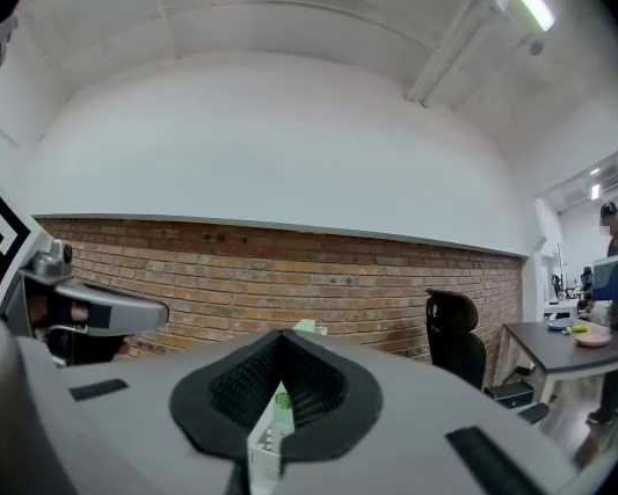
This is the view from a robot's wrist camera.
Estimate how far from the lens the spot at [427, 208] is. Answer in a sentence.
The distance between the camera and the spot at [427, 208] comes out to 0.950 m.
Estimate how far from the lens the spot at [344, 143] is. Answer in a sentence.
The distance between the camera and the spot at [344, 143] comes out to 0.916 m.
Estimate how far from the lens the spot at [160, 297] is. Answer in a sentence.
The distance between the camera and the spot at [160, 297] comes out to 0.650 m.
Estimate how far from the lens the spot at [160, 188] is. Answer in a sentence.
The distance between the camera and the spot at [160, 188] comes out to 0.625 m.
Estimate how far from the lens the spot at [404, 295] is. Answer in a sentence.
The distance between the camera and the spot at [404, 295] comes out to 0.948 m.
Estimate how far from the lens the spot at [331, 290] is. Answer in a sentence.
The distance between the camera and the spot at [331, 290] comes out to 0.856 m.
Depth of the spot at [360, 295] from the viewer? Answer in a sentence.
The spot at [360, 295] appears at a camera distance of 0.886 m.
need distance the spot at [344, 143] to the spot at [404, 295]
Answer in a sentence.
The spot at [344, 143] and the spot at [404, 295] are 0.923 m apart.
